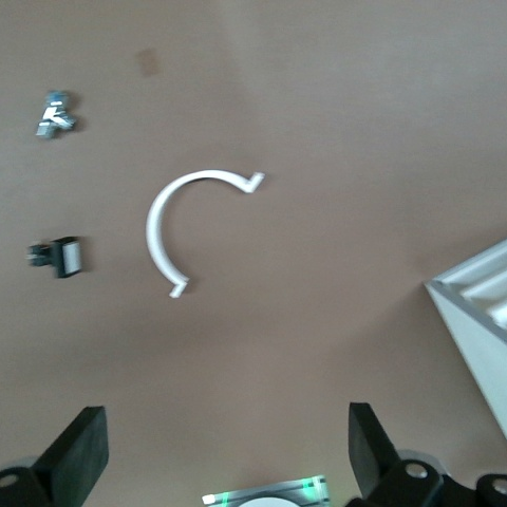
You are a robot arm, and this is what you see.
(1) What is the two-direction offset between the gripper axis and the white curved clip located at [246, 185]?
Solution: left: 0.1 inches and up: 4.8 inches
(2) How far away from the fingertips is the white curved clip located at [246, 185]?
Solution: 15.1 inches
